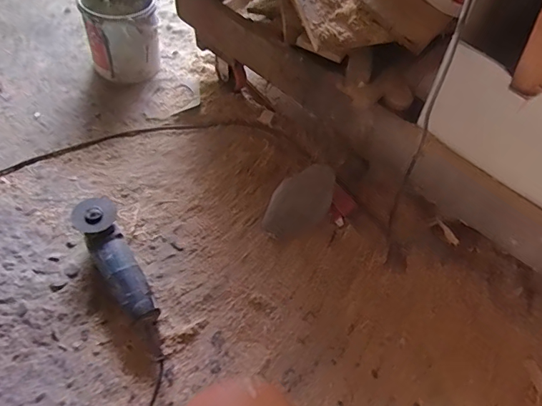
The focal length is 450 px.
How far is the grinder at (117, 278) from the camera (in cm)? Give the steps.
Endpoints: (84, 200), (162, 357)
True span ≈ 32.4 cm
Span in pixels = √((162 − 84)² + (357 − 200)²) = 175 px
Depth = focal length × true span / span in pixels = 450 × 32.4 / 175 = 83.3 cm
